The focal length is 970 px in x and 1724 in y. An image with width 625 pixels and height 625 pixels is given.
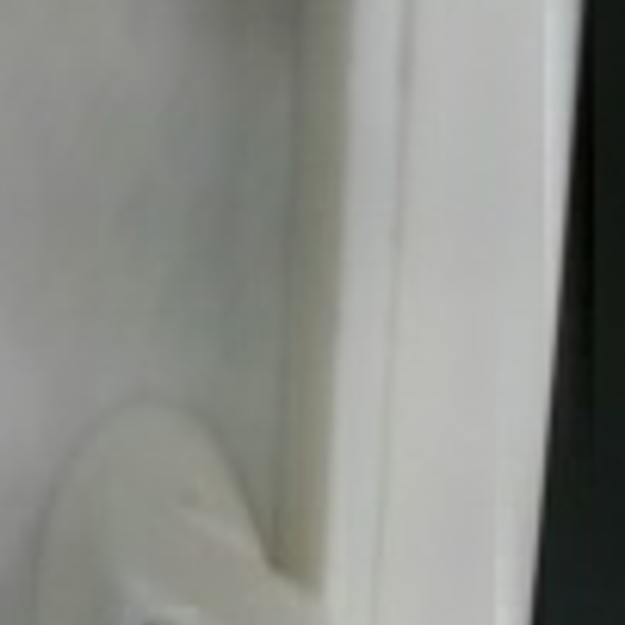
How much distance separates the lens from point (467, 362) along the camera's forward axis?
12.4cm

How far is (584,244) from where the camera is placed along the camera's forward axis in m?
0.16

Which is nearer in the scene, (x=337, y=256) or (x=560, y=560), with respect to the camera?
(x=337, y=256)

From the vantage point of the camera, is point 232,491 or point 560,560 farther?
point 560,560

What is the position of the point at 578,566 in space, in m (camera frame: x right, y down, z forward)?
(0.043, 0.023, 0.164)

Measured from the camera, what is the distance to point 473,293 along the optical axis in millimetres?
123

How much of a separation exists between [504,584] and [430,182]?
0.104ft

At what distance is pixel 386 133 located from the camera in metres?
0.12

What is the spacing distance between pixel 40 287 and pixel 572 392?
0.08 meters

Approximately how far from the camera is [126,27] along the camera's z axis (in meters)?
0.14

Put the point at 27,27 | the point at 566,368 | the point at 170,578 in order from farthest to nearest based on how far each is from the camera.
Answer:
the point at 566,368
the point at 27,27
the point at 170,578

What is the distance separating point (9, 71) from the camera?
13.1 cm

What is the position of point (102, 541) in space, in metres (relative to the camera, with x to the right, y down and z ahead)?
(-0.025, 0.015, 0.114)

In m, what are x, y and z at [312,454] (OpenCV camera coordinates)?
(0.000, 0.011, 0.129)

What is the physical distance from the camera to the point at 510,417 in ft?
0.41

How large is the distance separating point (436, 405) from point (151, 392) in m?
0.04

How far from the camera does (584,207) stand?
156 millimetres

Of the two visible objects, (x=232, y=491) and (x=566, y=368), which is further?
(x=566, y=368)

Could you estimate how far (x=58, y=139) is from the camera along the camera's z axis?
5.27 inches

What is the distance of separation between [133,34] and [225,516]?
0.04 meters

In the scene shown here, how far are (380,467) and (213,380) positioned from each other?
0.03 meters

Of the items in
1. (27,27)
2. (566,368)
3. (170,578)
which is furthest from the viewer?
(566,368)

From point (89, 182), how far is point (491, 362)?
2.22 inches
